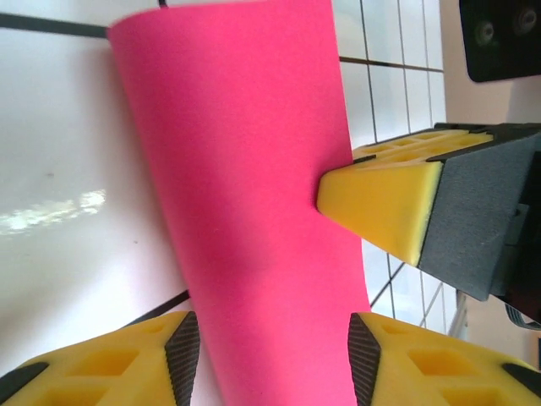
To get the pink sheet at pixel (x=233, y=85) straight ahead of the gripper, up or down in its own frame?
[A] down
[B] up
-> [B] up
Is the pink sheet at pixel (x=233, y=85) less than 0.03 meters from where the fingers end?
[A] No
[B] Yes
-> [A] No
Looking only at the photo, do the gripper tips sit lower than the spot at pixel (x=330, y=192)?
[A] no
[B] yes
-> [B] yes
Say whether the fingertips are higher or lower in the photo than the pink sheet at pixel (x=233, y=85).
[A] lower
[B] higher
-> [A] lower
